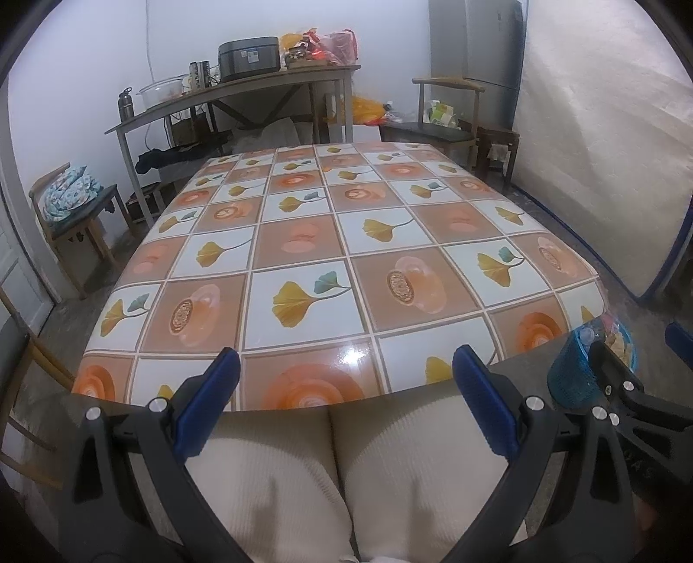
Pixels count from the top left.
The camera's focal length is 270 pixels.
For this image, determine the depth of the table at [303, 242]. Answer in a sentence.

It's 29.1 centimetres away.

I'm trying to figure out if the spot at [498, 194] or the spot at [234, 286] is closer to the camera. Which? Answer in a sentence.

That would be the spot at [234, 286].

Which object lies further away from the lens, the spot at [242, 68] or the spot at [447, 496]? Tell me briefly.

The spot at [242, 68].

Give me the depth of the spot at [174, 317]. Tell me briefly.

20.6 centimetres, roughly.

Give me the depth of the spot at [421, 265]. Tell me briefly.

Around 25.5 centimetres.

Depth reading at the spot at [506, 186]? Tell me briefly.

Close to 150.6 centimetres.

